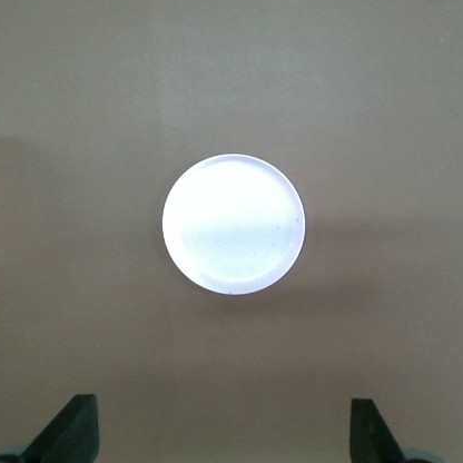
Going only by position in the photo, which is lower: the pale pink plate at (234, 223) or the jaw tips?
The jaw tips
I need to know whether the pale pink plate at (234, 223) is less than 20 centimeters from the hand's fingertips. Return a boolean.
False
